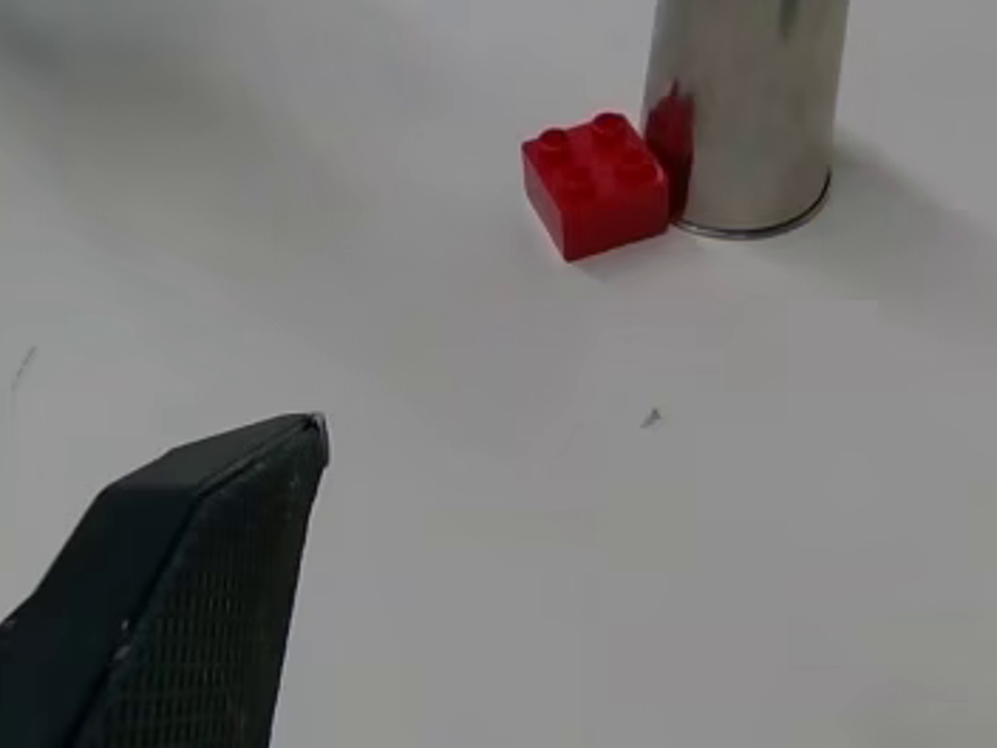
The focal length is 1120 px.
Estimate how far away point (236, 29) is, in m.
0.365
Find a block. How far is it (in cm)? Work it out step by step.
Position in the image: (596, 188)
Endpoints: (534, 205), (658, 165)
Span in pixels = √((658 - 534)² + (205 - 165)²) = 130 px
True span ≈ 3.4 cm
Depth = focal length · true span / span in pixels = 1120 · 3.4 / 130 = 29.3 cm
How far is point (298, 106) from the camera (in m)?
0.337
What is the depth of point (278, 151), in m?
0.324
